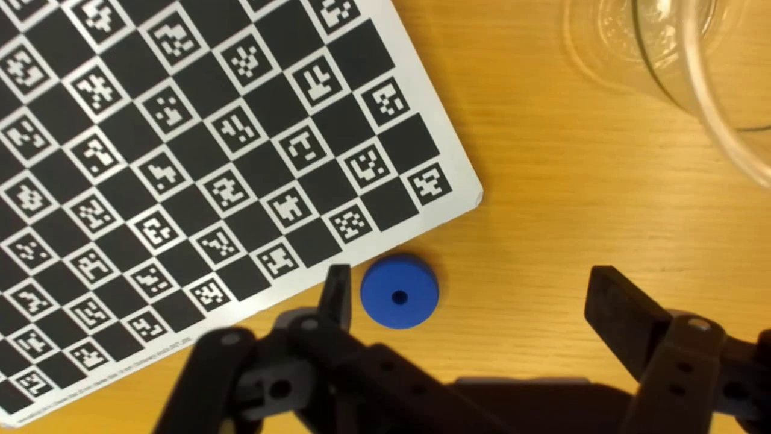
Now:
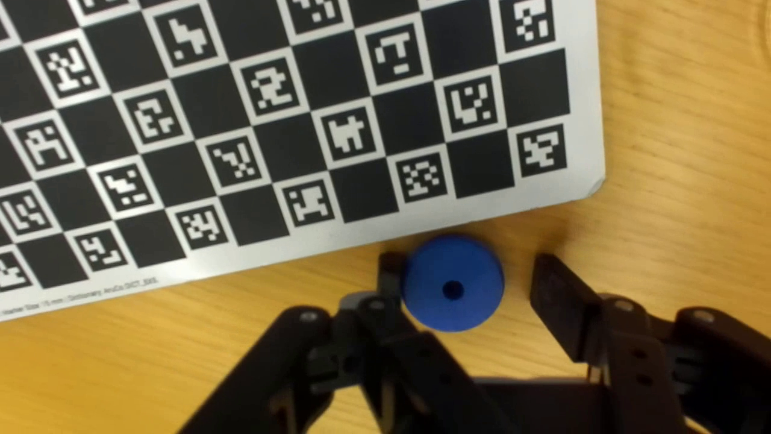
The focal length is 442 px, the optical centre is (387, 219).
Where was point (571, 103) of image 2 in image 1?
[438, 147]
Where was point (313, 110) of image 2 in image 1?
[260, 198]
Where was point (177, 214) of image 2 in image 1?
[191, 290]
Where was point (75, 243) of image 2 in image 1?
[129, 325]
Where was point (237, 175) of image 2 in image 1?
[223, 253]
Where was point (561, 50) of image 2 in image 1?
[417, 114]
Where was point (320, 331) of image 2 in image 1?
on the gripper
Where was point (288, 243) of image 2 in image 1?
[272, 291]
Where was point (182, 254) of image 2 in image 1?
[202, 316]
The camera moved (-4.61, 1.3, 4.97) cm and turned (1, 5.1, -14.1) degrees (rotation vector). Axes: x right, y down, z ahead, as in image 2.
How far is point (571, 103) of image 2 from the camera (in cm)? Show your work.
Same point in image 1: (438, 147)
Lens distortion: small
Corrected for the turn = (438, 147) rotated by (-1, -5.1, 14.1) degrees = (414, 165)
Disparity in x = 414 - 571 = -157 px
Pixels from centre = 414 - 387 = 27 px
Depth = (focal length * move right - pixels from centre * move ahead) / disparity = (442 * (-4.61) - 27 * 4.97) / (-157) = (-2037.62 - 134.19) / (-157) = -2171.81 / (-157) = 13.8 cm
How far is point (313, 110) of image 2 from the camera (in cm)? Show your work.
Same point in image 1: (260, 198)
Lens distortion: small
Corrected for the turn = (260, 198) rotated by (-1, -5.1, 14.1) degrees = (225, 169)
Disparity in x = 225 - 313 = -88 px
Pixels from centre = 225 - 387 = -162 px
Depth = (focal length * move right - pixels from centre * move ahead) / disparity = (442 * (-4.61) - (-162) * 4.97) / (-88) = (-2037.62 - (-805.14)) / (-88) = -1232.48 / (-88) = 14.0 cm
